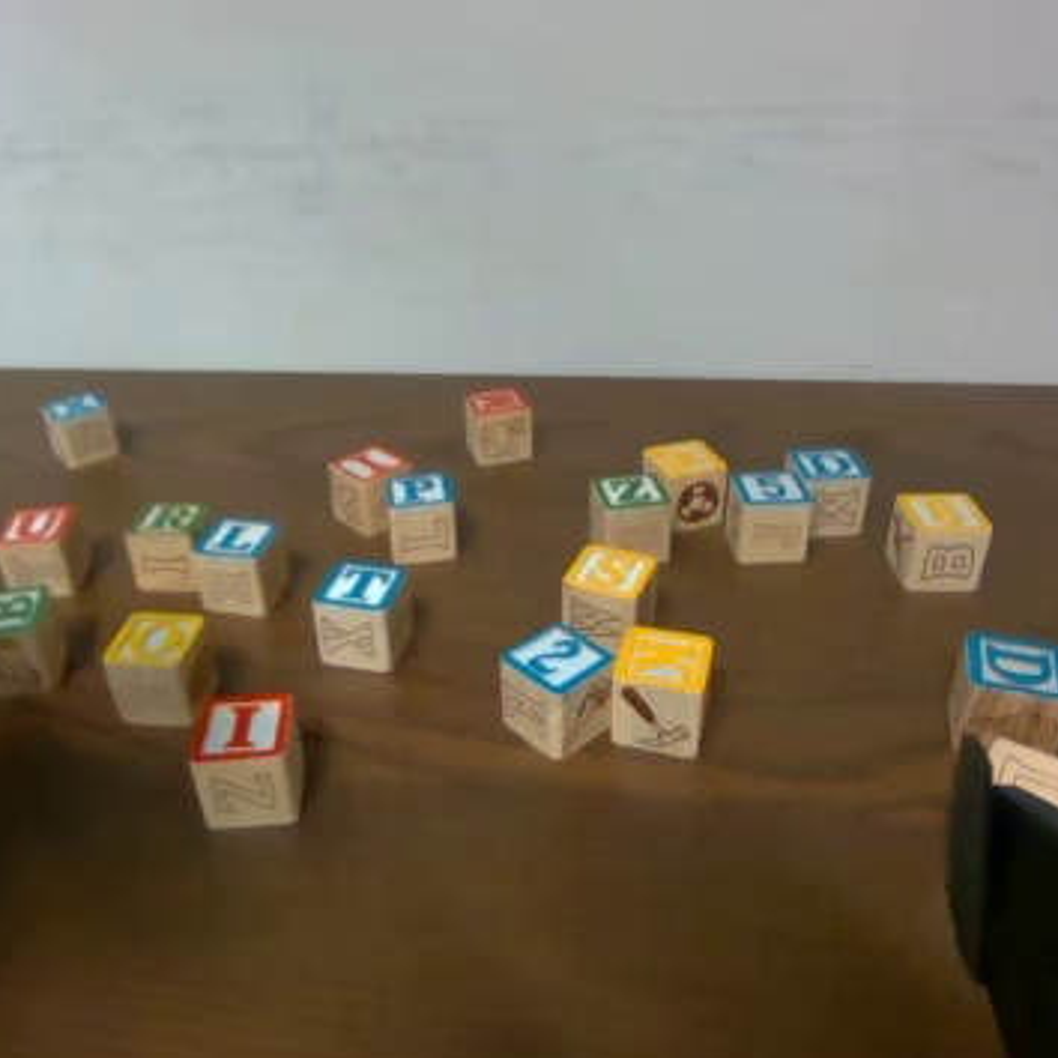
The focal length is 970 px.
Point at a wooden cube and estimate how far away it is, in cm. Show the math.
Position in the image: (243, 760)
Endpoints: (248, 697), (248, 826)
Apparent span = 826 - 697 = 129 px
Physical span ≈ 4.1 cm
Distance = focal length · physical span / apparent span = 970 · 4.1 / 129 = 30.8 cm
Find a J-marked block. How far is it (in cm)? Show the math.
Position in the image: (557, 670)
Endpoints: (555, 626), (555, 757)
Apparent span = 757 - 626 = 131 px
Physical span ≈ 4.5 cm
Distance = focal length · physical span / apparent span = 970 · 4.5 / 131 = 33.3 cm
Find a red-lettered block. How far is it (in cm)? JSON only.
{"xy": [37, 539], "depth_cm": 41.7}
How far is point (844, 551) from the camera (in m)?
0.434
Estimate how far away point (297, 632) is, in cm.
40.2
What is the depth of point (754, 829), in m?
0.304
